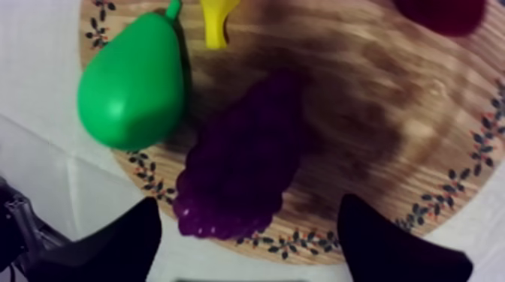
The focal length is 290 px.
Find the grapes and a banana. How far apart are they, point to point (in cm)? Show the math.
Grapes: pixel (240, 161), depth: about 14.5 cm
Banana: pixel (213, 19), depth: about 14.9 cm
Offset in the image plane: about 7.9 cm
Depth offset = 14.9 - 14.5 = 0.4 cm
Distance = sqrt(offset in the image plane^2 + depth offset^2) = sqrt(7.9^2 + 0.4^2) = 7.9 cm
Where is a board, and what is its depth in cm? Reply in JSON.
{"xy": [375, 97], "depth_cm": 16.0}
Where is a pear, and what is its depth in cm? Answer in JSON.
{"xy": [131, 82], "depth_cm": 13.7}
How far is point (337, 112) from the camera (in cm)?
16.9
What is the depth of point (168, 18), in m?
0.161
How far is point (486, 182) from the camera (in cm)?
16.3
